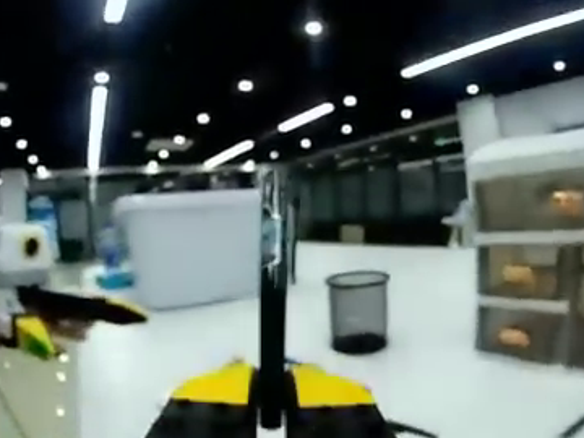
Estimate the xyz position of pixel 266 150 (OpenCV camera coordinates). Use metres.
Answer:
(-0.433, -1.191, 5.862)

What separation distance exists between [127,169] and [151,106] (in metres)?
1.775

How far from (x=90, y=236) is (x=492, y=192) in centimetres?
651.6

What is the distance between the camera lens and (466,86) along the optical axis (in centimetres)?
451.9

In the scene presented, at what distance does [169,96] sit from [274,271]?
4902mm

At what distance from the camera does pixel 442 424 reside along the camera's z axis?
0.771ft

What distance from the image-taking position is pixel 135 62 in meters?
3.300

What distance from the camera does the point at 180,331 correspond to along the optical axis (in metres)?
0.551

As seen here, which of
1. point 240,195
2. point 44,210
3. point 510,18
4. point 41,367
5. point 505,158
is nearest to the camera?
point 505,158

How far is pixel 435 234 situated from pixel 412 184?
35.07 inches

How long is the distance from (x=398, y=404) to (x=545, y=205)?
0.773 ft

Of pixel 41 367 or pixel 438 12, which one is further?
pixel 438 12

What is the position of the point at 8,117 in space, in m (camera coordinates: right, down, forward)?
(-4.180, -1.472, 3.654)

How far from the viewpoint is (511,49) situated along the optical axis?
337.5cm

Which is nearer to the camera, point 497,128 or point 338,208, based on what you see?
point 497,128

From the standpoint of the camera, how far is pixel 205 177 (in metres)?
5.507

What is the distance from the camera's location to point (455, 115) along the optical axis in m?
5.022

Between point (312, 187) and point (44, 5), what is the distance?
16.671ft

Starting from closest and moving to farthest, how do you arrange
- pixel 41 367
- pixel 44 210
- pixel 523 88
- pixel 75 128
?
pixel 41 367
pixel 523 88
pixel 75 128
pixel 44 210

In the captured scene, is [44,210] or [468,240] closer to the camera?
[468,240]

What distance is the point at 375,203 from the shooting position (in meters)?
5.615

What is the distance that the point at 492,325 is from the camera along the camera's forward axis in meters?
0.323

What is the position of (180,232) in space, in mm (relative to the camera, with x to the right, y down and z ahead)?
(-229, 30, 687)
